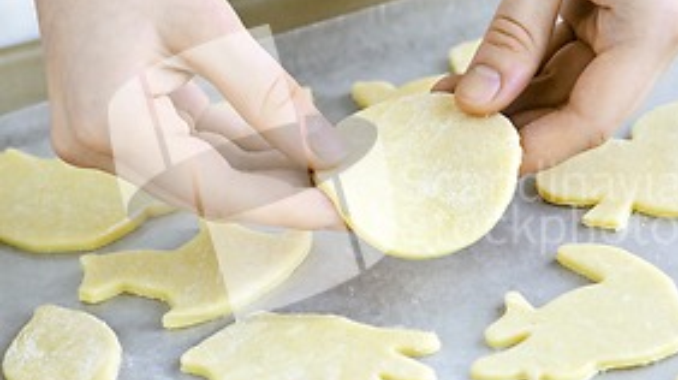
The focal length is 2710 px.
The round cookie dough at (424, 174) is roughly 7 centimeters across.
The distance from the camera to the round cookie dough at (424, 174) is 93 centimeters.
